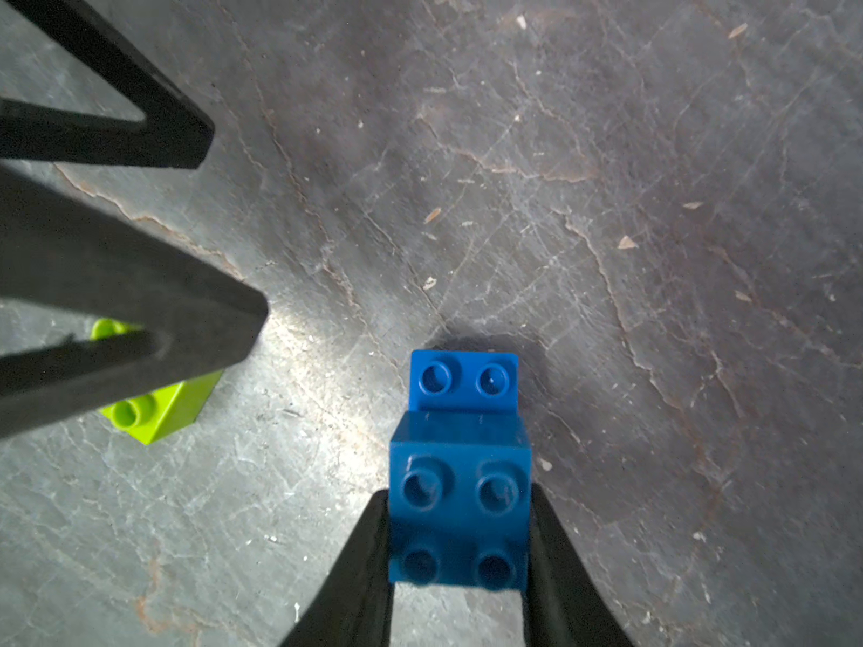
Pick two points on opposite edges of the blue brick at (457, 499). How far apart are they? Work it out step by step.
True size ≈ 3.1 cm
Opposite edges: (389, 498), (529, 501)
Size in pixels = √((529 − 389)² + (501 − 498)²) = 140 px
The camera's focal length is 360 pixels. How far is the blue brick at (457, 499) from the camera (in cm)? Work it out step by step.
Depth = focal length × true size / size in pixels = 360 × 3.1 / 140 = 8.0 cm
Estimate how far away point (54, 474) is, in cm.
13.3
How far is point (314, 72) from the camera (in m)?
0.12
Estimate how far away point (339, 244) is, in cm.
12.6
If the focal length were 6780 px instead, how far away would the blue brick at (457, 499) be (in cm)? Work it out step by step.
Depth = focal length × true size / size in pixels = 6780 × 3.1 / 140 = 150.1 cm
